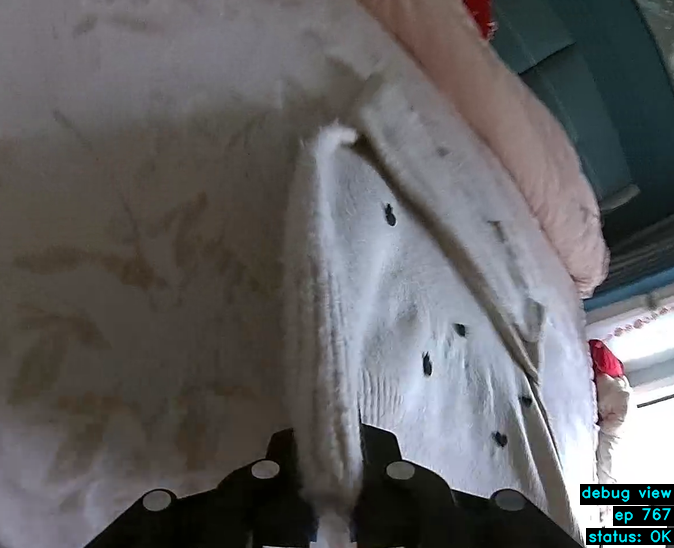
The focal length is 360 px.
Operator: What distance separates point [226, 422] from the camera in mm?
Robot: around 161 mm
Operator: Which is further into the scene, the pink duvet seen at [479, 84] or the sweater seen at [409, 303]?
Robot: the pink duvet
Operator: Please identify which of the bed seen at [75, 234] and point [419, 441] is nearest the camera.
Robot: the bed seen at [75, 234]
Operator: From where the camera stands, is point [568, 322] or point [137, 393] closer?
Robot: point [137, 393]
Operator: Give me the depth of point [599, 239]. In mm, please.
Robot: around 1356 mm
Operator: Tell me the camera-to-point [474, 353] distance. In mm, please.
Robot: around 369 mm
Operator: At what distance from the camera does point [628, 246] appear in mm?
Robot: around 1718 mm
